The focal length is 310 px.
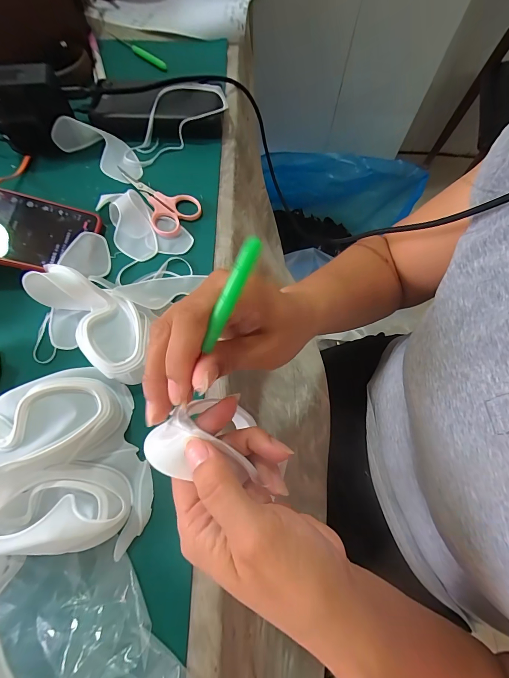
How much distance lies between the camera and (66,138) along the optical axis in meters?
0.369

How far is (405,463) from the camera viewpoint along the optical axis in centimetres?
29.5

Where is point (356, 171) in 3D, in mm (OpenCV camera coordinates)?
(312, -513, 947)

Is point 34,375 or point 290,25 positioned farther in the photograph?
point 290,25

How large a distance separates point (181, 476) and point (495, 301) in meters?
0.227

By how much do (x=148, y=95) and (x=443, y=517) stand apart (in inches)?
19.62

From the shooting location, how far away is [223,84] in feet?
1.338

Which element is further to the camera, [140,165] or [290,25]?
[290,25]

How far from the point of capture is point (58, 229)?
1.073ft

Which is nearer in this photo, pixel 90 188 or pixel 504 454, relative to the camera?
pixel 504 454

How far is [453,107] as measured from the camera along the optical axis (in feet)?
4.060

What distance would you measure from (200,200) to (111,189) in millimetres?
104

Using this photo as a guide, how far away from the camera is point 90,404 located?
255mm

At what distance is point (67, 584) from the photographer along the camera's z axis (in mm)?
242

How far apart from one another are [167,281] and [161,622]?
0.908 feet

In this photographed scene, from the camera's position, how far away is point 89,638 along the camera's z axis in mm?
220

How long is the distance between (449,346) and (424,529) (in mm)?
172

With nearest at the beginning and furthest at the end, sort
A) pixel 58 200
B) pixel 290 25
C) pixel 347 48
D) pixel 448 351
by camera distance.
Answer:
pixel 448 351, pixel 58 200, pixel 290 25, pixel 347 48

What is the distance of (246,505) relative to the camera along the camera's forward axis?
5.84 inches

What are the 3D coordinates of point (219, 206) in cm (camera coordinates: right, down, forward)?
(-3.9, -15.3, 36.2)

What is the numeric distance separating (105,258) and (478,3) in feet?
4.340

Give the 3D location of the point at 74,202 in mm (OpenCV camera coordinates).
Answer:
(-203, -155, 363)

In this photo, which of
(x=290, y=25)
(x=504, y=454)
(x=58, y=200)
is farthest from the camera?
(x=290, y=25)
